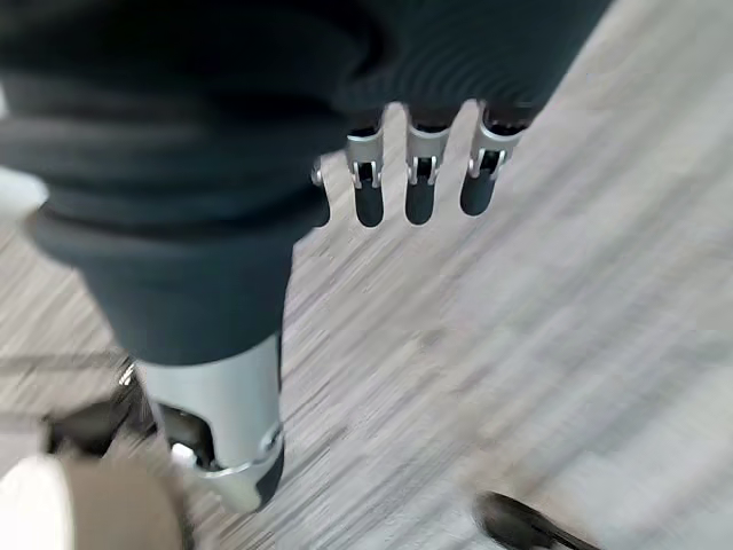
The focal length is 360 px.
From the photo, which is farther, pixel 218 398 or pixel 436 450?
pixel 436 450

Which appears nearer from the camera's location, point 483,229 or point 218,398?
point 218,398

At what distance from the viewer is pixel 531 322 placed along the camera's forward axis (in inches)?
24.01

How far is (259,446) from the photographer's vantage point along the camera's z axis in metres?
0.076

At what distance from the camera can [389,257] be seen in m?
0.814

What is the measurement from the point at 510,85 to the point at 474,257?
688 mm

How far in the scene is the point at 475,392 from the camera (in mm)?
617

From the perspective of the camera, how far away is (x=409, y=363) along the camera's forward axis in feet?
2.289

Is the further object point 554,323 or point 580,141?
point 580,141

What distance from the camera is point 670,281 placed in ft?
1.739

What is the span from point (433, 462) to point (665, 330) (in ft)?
1.306

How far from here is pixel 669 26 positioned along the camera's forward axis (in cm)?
66.6

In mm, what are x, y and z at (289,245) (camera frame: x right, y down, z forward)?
(-9, -7, 56)

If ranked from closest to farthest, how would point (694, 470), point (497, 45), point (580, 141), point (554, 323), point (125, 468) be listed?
1. point (497, 45)
2. point (694, 470)
3. point (554, 323)
4. point (580, 141)
5. point (125, 468)

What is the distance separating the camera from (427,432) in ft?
2.081

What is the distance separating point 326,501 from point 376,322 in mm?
355

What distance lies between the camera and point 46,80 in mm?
38

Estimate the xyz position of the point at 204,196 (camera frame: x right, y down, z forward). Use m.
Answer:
(-0.019, -0.012, 0.046)

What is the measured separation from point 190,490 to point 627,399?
912 mm

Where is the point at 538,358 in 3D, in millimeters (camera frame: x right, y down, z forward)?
(305, 107, 586)

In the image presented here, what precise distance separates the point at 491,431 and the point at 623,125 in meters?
0.588

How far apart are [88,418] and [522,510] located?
1270 mm

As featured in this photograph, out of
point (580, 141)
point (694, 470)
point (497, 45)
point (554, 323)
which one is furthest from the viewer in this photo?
point (580, 141)
